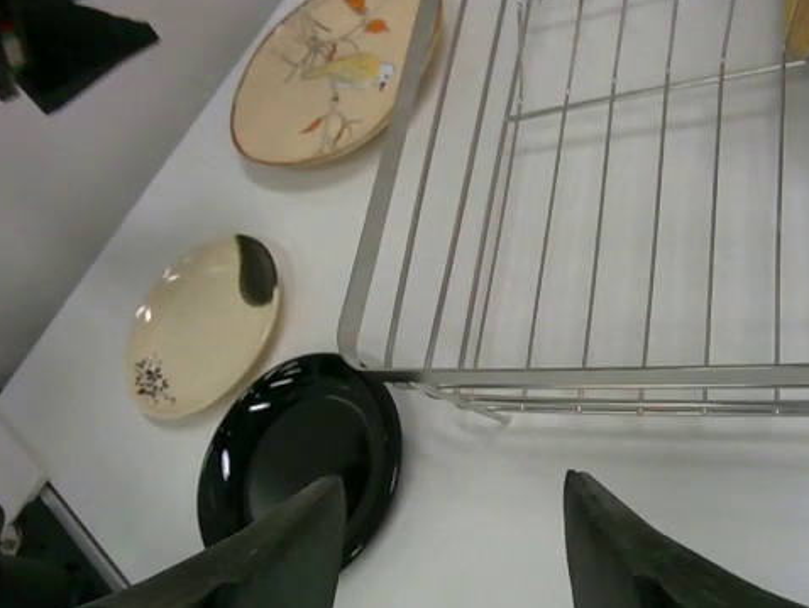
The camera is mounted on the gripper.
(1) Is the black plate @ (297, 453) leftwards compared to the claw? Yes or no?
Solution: yes
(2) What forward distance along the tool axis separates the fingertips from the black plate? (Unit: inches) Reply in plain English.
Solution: The approach depth from the fingertips to the black plate is about 6.4 in.
